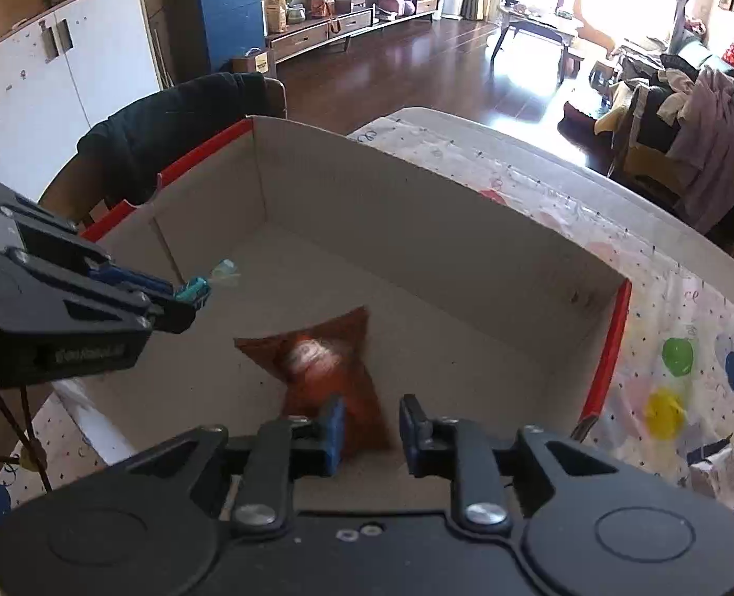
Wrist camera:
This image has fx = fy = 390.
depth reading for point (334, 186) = 27 centimeters
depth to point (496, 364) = 26 centimeters
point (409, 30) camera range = 316 centimeters
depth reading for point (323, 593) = 4 centimeters
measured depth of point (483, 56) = 280 centimeters
